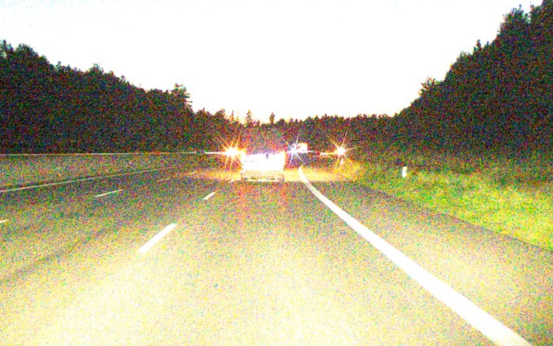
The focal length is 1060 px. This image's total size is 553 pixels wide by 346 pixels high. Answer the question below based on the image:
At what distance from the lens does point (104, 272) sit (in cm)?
1328

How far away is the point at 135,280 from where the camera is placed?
40.8 ft

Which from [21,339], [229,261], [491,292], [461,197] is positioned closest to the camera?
[21,339]

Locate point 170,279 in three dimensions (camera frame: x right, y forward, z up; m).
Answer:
(-1.26, 12.62, -1.21)

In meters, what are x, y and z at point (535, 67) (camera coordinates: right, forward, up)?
(14.85, 60.33, 5.77)

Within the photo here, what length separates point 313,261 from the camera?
589 inches

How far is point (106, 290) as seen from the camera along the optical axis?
11605 mm

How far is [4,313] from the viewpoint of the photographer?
9831 millimetres

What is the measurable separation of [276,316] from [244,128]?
3686 cm

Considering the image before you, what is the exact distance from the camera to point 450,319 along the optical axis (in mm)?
9898

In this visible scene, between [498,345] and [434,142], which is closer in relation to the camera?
[498,345]

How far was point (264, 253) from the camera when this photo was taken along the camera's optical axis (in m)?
16.0

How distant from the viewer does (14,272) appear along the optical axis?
13.1 meters

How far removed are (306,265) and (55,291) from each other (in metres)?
4.08

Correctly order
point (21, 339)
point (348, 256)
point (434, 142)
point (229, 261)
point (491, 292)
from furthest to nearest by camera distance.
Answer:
point (434, 142) > point (348, 256) > point (229, 261) > point (491, 292) > point (21, 339)

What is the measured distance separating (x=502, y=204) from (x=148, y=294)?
13.7 m

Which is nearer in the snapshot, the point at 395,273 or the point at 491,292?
the point at 491,292

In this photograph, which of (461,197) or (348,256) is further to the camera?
(461,197)

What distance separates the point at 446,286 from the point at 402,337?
360 centimetres

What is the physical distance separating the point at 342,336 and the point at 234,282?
363cm

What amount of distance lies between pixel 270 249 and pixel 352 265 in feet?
8.14

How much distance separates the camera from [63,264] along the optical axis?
46.2ft

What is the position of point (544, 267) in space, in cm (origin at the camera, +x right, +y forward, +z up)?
(370, 1457, -125)
